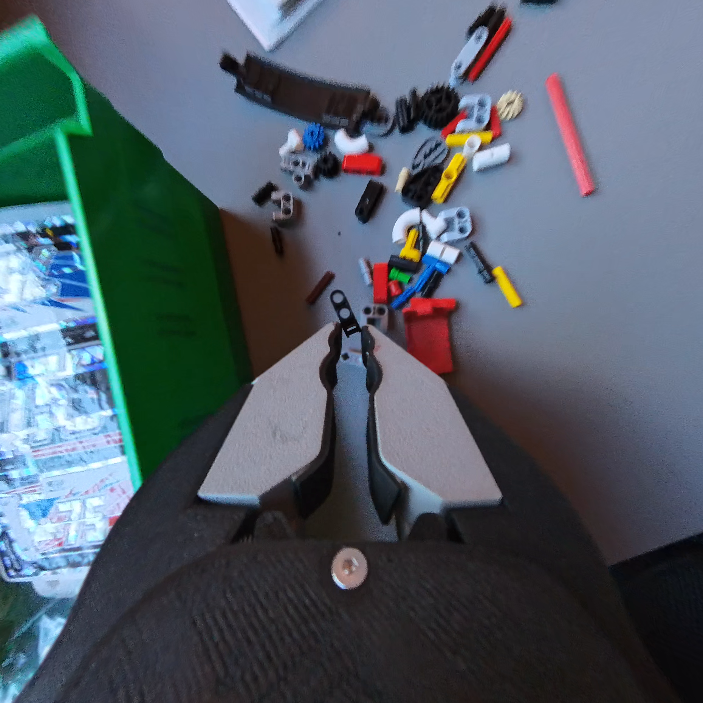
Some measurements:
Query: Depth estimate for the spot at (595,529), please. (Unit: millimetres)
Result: Roughly 160 mm.
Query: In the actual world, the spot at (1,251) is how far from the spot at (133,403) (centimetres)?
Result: About 14.6 cm.
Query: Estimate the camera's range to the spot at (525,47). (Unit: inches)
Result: Maybe 6.4 in.
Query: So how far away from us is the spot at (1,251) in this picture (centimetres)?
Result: Estimated at 16.3 cm.
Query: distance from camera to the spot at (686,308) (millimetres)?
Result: Around 149 mm.
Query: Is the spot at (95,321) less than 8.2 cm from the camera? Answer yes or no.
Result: No.
